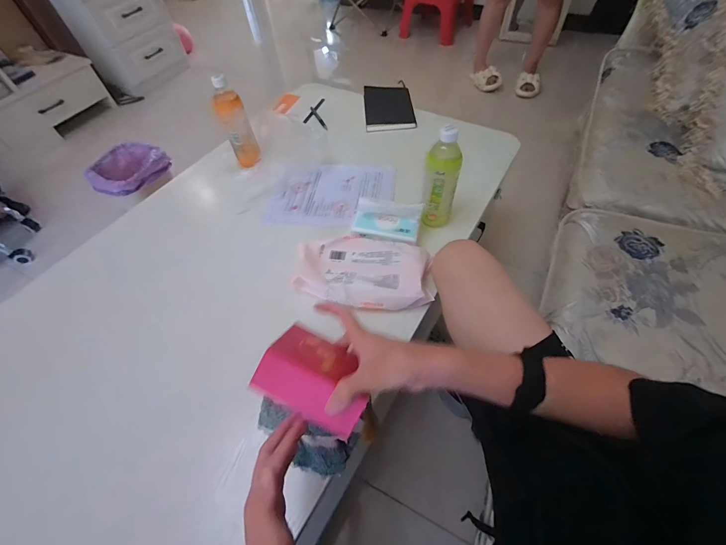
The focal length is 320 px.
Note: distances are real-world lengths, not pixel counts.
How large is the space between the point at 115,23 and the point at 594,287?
242.9 centimetres

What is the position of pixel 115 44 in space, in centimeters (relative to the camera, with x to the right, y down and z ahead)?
(-133.3, -122.9, 172.1)

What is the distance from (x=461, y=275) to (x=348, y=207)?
331mm

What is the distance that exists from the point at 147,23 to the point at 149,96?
0.365 m

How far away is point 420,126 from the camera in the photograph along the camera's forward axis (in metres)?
0.914

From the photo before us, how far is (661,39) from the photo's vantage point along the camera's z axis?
3.223 ft

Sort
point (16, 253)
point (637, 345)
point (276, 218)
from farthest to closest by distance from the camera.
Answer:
point (16, 253)
point (276, 218)
point (637, 345)

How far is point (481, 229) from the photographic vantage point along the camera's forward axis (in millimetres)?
922

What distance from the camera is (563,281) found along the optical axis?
636 mm

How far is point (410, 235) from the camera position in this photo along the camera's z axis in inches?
24.45

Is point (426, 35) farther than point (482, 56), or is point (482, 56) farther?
point (426, 35)

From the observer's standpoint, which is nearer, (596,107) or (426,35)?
(596,107)

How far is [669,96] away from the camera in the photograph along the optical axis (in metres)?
0.874

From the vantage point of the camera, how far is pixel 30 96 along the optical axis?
5.154 ft

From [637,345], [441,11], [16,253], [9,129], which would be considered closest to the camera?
[637,345]

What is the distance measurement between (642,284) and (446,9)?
227.3 cm

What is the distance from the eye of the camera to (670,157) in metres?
0.805

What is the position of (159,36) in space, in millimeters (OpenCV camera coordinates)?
(-1126, -1311, 1775)

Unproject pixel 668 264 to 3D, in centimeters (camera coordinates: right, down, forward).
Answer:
(58.9, -1.6, 61.8)

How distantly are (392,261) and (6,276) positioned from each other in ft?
5.047

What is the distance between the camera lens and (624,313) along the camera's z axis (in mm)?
570

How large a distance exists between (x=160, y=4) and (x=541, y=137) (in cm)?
221.7

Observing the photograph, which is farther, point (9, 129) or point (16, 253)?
point (9, 129)
